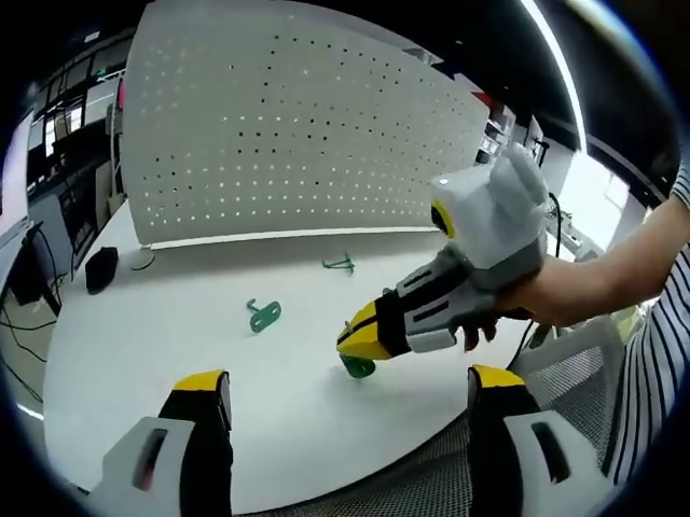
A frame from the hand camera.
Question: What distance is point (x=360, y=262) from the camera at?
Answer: Roughly 38.5 cm

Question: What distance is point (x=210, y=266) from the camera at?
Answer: Roughly 29.7 cm

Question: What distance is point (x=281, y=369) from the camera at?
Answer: Roughly 20.7 cm

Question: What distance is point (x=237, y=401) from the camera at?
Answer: Roughly 16.7 cm

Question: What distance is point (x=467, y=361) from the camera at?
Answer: Roughly 25.6 cm

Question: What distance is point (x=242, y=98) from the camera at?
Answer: Roughly 22.3 cm

